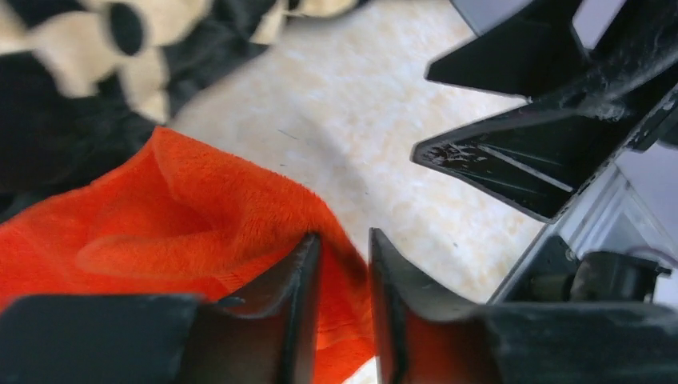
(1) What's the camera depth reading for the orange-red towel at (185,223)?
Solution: 7.0 in
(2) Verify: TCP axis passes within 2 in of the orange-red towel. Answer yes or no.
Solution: No
